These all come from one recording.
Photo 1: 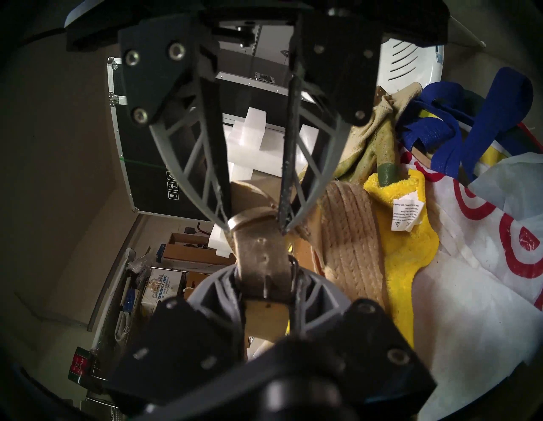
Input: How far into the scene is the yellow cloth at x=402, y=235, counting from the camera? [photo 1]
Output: The depth is 6.1 inches.
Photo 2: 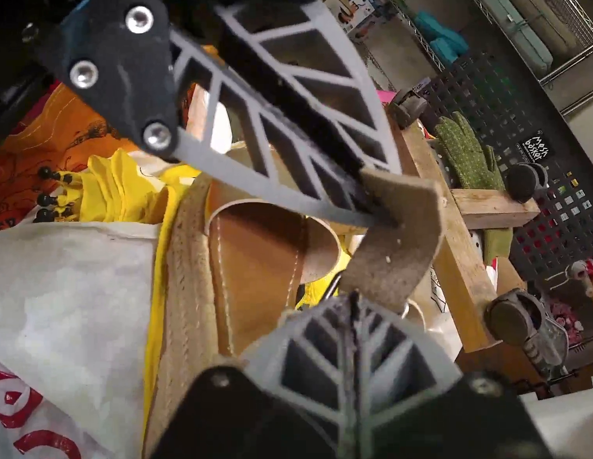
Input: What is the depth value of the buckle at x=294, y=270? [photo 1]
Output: Somewhere near 4.0 inches.
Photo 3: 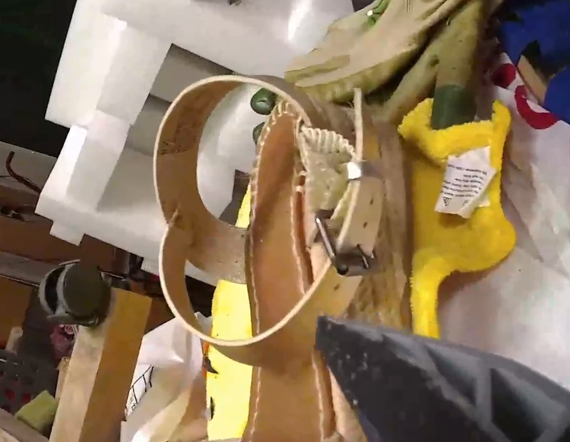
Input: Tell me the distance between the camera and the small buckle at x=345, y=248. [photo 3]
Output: Estimated at 7.0 inches.
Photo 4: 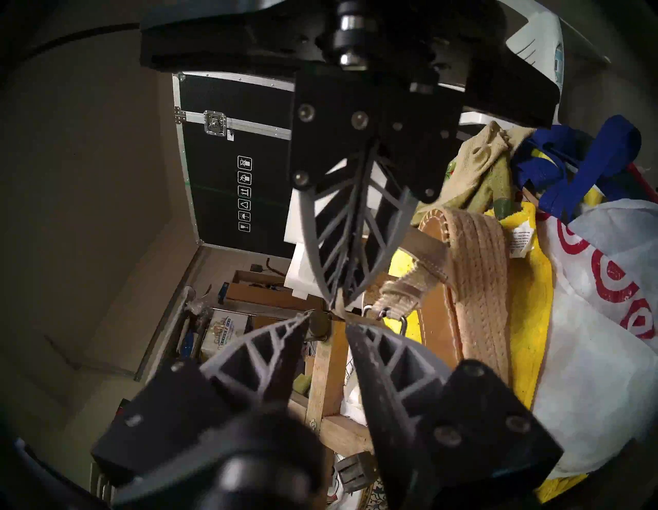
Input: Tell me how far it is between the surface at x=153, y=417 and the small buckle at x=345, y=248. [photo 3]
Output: roughly 11.8 inches
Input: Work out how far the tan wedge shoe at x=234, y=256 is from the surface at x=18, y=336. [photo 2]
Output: About 4.5 inches, straight-line.
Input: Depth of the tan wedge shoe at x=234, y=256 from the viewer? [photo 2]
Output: 9.0 inches, roughly.
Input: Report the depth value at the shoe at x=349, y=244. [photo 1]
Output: 5.6 inches, roughly.
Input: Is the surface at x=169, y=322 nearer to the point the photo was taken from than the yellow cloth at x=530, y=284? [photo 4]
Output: Nope
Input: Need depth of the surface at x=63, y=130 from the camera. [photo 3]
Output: That's 57.8 inches.
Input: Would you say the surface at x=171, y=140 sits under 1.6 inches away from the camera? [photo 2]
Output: Nope
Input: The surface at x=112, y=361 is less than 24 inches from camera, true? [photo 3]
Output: Yep
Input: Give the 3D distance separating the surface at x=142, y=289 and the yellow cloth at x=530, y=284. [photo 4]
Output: They're about 132.5 inches apart.
